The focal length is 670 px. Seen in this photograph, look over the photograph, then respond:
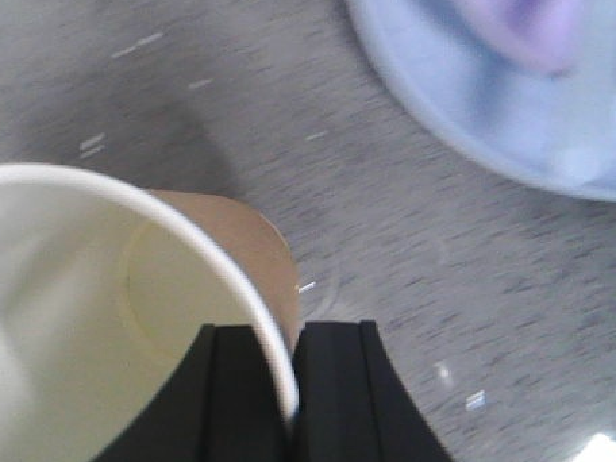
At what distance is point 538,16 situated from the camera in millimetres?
258

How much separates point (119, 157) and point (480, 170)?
16.1 cm

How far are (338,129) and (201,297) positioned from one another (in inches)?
4.88

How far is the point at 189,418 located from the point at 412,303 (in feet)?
0.673

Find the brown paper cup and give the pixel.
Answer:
(255, 243)

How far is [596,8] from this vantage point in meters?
0.232

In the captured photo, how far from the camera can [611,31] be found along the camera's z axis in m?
0.219

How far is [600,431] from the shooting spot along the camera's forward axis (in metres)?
0.266

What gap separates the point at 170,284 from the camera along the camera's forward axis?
0.193m

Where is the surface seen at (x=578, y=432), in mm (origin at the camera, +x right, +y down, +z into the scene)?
(104, 78, 267)

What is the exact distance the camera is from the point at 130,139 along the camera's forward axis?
1.008 feet

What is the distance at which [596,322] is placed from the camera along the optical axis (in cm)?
26.8

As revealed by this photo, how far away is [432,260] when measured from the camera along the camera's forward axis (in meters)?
0.280

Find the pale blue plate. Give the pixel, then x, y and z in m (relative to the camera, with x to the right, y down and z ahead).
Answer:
[438, 80], at (0.052, -0.060, 0.265)

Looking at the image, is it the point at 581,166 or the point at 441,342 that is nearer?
the point at 581,166

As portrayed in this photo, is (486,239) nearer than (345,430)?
No

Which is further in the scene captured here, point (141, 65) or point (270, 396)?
point (141, 65)

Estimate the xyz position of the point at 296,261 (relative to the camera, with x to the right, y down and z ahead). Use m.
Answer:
(-0.005, 0.013, 0.289)

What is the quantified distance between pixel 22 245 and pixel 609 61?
178mm
